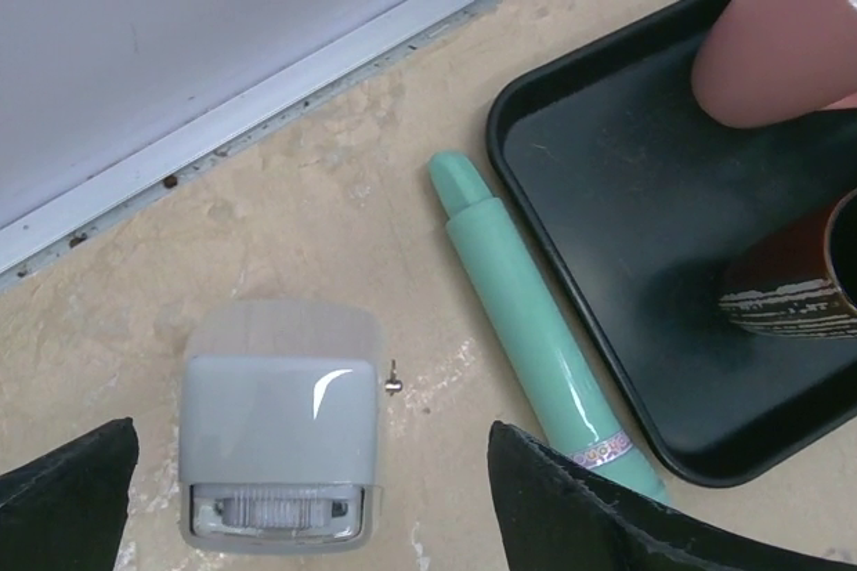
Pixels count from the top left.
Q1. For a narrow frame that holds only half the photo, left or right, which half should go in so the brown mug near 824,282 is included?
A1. right

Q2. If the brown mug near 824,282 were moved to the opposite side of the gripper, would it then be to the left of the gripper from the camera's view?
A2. yes

